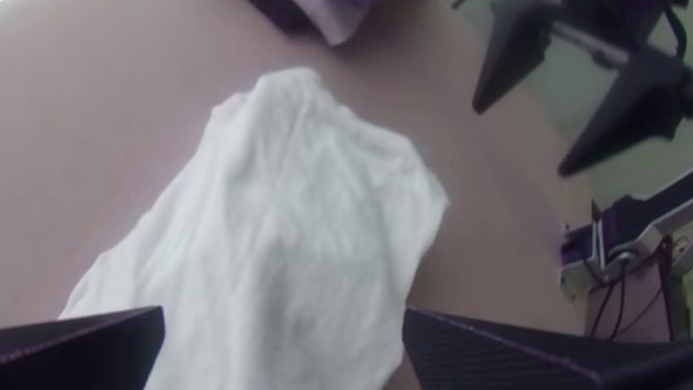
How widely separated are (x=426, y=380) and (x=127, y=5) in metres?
0.34

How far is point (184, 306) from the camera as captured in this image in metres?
0.17

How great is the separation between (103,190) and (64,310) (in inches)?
3.10

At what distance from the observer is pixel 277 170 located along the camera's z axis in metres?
0.22

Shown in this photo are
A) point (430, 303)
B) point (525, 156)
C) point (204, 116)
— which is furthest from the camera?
point (525, 156)

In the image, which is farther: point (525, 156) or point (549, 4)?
point (525, 156)

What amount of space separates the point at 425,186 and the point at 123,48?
247mm

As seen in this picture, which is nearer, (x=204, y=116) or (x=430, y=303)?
(x=204, y=116)

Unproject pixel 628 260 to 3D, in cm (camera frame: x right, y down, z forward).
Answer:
(36.6, 7.5, 42.1)

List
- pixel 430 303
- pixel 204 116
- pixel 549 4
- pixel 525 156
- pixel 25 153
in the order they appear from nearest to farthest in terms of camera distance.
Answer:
pixel 25 153 → pixel 549 4 → pixel 204 116 → pixel 430 303 → pixel 525 156

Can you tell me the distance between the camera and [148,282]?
0.18 m

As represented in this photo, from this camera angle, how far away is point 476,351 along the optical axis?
72 mm

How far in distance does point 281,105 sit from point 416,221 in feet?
0.39

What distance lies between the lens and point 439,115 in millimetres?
449

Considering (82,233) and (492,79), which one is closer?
(82,233)

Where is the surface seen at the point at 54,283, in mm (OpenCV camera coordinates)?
(-162, 49, 181)

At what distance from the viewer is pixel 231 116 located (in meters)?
0.25

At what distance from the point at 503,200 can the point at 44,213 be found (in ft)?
1.50

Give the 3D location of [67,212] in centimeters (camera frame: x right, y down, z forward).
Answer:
(-16.4, 0.9, 19.9)

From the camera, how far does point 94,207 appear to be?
8.28 inches

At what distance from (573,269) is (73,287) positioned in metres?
0.56

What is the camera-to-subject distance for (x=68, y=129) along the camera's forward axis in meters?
0.21

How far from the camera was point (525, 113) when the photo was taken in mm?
607
